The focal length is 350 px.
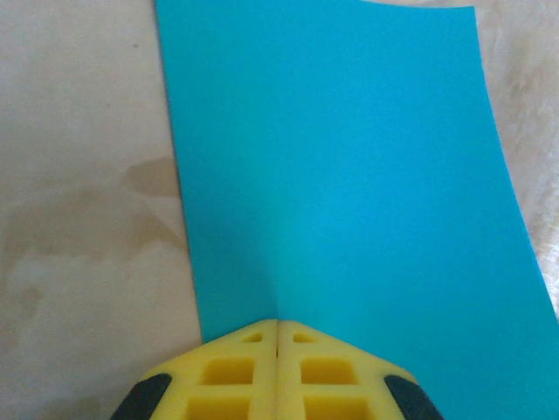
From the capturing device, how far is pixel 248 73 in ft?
0.228

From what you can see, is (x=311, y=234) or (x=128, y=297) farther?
(x=311, y=234)

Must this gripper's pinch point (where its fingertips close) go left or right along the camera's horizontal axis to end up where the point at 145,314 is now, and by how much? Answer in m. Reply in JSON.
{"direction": "left", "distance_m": 0.027}

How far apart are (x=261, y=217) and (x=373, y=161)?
0.134ft

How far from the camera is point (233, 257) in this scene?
7.9 cm

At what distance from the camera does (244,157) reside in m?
0.074

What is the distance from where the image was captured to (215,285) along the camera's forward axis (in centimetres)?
7.8

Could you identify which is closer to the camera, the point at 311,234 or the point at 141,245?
the point at 141,245

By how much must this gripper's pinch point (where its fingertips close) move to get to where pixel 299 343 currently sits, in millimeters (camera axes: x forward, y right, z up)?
(-16, 5, 5)

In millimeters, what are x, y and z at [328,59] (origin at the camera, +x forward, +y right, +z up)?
(82, 13, 37)

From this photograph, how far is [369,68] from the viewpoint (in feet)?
0.300

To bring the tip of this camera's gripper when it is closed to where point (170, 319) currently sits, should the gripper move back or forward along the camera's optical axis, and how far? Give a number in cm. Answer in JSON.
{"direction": "back", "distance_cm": 2.0}

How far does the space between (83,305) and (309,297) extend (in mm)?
56

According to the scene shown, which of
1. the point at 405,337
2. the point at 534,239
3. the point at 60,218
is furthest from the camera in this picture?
the point at 534,239

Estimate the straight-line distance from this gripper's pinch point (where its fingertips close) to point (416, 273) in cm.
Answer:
5.6

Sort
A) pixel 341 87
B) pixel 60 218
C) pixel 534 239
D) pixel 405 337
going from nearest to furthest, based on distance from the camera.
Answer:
1. pixel 60 218
2. pixel 341 87
3. pixel 405 337
4. pixel 534 239

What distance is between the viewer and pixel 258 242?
8.2 centimetres

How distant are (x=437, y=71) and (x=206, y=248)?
94 millimetres

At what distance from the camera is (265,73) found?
0.072 metres

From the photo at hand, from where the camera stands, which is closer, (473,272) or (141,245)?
(141,245)

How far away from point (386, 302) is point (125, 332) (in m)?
0.080

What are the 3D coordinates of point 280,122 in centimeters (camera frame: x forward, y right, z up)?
(7.7, 0.2, 2.0)

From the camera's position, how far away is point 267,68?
2.83 inches

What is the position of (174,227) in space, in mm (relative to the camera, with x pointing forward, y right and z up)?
(69, -20, -3)

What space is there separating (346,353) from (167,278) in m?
0.041

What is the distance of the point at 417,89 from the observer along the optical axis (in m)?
0.107

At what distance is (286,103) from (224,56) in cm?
1.8
